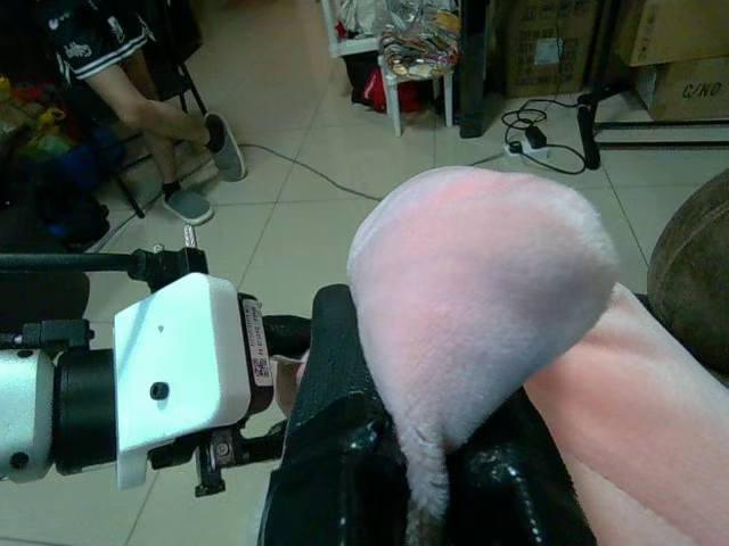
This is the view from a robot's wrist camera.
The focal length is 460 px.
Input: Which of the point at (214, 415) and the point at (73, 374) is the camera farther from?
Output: point at (73, 374)
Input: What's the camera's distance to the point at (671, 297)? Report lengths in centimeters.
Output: 56.9
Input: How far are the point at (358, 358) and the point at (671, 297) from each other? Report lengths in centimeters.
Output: 63.1
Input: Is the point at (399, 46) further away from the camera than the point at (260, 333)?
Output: Yes
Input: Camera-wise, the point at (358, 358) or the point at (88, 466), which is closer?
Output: point at (358, 358)
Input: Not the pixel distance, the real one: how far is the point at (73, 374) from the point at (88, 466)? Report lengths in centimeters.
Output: 3.7
